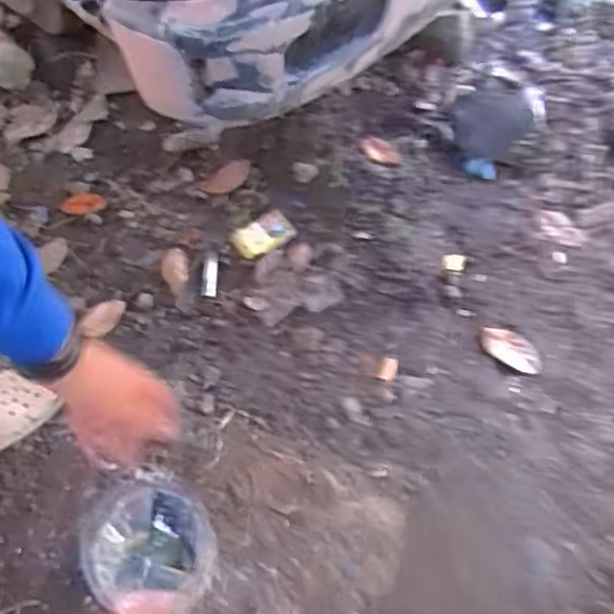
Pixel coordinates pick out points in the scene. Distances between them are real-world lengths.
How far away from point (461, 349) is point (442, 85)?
597 millimetres

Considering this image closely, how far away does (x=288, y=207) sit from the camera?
147.1 cm

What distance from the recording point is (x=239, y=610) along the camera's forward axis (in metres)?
1.15

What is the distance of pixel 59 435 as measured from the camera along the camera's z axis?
4.125 ft

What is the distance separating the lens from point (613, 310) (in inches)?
55.01

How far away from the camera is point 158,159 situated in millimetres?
1521

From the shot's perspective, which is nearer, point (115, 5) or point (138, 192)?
point (115, 5)

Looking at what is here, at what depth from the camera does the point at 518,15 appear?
66.73 inches

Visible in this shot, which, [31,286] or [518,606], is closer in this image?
[31,286]

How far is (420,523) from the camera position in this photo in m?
1.21

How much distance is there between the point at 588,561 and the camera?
1.18m

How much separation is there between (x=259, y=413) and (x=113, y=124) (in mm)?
711

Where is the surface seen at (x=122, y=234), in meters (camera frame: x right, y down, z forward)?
(-0.368, -0.143, 1.443)

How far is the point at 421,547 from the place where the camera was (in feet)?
3.90

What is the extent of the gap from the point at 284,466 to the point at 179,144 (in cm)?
70.3

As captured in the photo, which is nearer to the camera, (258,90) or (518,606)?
(258,90)

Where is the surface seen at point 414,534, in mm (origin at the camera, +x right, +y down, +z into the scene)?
(165, 351, 1202)

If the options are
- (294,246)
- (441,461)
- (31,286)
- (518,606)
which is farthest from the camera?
(294,246)

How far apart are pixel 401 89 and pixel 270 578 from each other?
3.278 ft

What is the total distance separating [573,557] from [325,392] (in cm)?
44.8

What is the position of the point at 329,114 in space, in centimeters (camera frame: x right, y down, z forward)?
(4.7, -39.9, 149.8)

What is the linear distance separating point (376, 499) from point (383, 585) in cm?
12.4

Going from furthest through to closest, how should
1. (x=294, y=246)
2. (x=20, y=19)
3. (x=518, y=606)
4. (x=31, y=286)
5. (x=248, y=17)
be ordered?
(x=20, y=19) → (x=294, y=246) → (x=518, y=606) → (x=248, y=17) → (x=31, y=286)
